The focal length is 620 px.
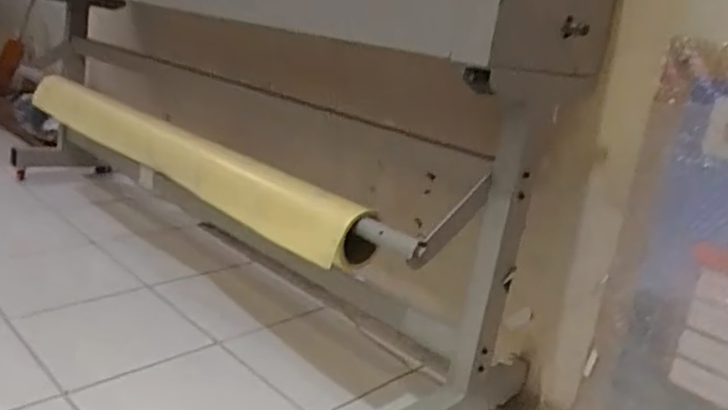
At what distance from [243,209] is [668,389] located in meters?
0.730

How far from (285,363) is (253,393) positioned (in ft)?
0.269

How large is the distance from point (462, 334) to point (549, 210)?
0.855ft

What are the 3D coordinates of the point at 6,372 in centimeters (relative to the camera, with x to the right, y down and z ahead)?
(-64.8, 30.3, 112.6)

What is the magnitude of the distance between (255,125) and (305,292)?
16.75 inches

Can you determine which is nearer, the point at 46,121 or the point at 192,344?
the point at 192,344

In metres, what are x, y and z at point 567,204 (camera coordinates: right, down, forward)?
(0.347, -0.001, 1.058)

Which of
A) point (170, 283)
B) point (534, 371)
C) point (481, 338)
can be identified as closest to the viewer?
point (481, 338)

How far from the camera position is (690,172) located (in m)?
0.875

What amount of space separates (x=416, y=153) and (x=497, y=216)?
20.3 centimetres

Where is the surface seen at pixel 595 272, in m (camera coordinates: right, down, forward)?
(0.399, 0.116, 1.072)

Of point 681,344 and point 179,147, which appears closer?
point 681,344

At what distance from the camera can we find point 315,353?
1.338 meters

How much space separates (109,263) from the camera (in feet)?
5.340

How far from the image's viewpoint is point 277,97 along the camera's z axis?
134.1 cm

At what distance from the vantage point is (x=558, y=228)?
1.080 m

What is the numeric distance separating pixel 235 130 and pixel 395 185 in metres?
0.499

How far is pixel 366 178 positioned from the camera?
1.369 meters

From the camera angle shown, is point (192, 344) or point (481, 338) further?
point (192, 344)

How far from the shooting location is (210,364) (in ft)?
4.102

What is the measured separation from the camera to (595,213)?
3.430 feet

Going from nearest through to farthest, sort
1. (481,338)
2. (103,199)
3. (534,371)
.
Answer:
(481,338)
(534,371)
(103,199)

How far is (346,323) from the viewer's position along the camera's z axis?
1428 millimetres
